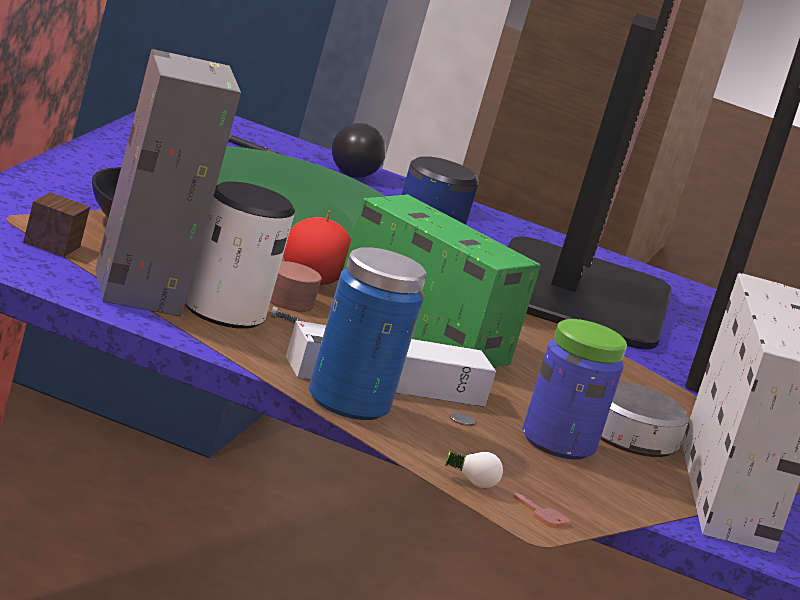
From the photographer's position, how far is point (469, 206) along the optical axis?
2670 millimetres

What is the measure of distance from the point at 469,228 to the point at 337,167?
45.1 cm

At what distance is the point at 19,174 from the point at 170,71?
1.179 feet

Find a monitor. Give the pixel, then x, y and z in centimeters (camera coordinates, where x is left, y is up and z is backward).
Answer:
[606,281], at (-20.5, 1.8, -286.6)

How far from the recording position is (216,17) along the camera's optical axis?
12.829ft

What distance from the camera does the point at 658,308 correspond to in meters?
2.829

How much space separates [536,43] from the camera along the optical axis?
5204 millimetres

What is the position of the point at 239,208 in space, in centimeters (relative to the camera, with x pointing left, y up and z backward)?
(13.6, 7.7, -244.0)

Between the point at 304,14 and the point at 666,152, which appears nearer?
the point at 304,14

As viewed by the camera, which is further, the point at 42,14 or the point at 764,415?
the point at 42,14

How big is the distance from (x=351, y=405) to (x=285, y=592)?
1418 mm

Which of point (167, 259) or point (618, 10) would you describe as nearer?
point (167, 259)

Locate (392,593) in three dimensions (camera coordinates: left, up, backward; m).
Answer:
(0.010, -0.389, -3.817)

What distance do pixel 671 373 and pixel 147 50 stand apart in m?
1.456

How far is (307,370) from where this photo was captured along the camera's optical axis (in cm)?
240.8

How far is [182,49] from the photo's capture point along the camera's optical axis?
154.96 inches

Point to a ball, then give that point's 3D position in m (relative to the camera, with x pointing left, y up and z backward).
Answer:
(359, 150), at (0.042, 0.154, -2.971)

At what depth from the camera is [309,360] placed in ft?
7.891

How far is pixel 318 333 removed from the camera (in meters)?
2.420
